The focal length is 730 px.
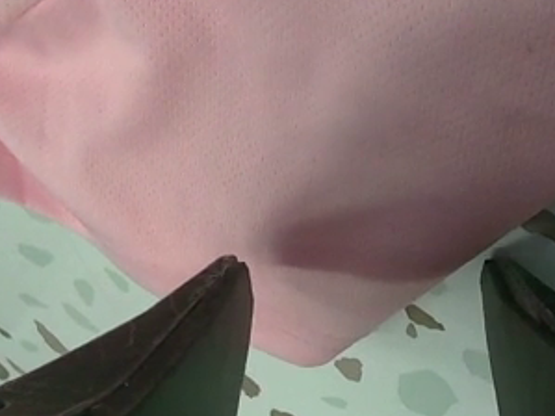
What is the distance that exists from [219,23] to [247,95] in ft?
0.048

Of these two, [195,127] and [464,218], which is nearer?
[464,218]

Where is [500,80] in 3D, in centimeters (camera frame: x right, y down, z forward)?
(3.4, -1.9, 10.8)

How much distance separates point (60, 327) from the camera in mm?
288

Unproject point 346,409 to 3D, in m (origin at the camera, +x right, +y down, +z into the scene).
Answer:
(0.020, 0.059, 0.216)

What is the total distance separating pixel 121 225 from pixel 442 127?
0.289 ft

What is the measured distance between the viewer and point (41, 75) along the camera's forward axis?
0.173 meters

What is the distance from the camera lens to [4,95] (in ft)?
0.588

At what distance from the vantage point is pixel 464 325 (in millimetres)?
164

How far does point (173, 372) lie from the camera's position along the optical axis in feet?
0.317

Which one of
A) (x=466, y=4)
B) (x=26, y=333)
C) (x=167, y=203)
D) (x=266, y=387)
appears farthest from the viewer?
(x=26, y=333)

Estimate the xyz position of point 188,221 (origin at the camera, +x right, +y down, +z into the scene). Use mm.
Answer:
(-20, 3, 169)

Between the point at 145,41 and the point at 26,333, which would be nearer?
the point at 145,41

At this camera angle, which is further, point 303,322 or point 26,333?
point 26,333

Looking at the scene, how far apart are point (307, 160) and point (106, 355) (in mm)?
59

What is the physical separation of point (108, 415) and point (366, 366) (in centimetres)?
12.8

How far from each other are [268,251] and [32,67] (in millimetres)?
69

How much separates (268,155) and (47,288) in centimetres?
15.3

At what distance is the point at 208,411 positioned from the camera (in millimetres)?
118

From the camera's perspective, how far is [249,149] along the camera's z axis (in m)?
0.149

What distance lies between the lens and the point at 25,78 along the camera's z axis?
0.577ft

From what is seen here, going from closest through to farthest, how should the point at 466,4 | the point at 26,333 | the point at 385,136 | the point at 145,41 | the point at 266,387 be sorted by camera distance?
the point at 466,4 < the point at 385,136 < the point at 145,41 < the point at 266,387 < the point at 26,333

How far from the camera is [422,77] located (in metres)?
0.116
